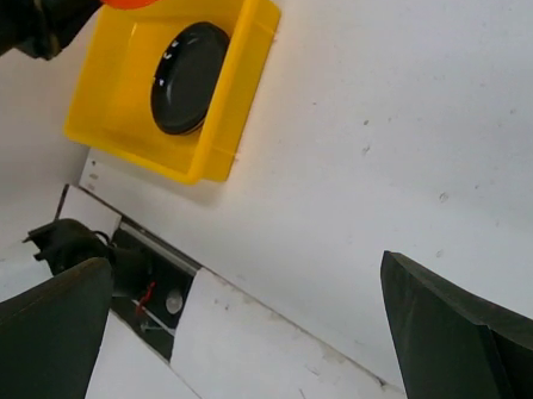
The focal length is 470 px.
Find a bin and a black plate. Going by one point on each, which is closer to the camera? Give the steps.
Bin: at (135, 124), depth: about 72.0 cm
Black plate: at (190, 61), depth: about 61.5 cm
Depths: 61.5 < 72.0
Closer to the camera: black plate
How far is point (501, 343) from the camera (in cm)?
7.7
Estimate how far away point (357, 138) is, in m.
0.45
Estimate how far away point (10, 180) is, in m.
0.78
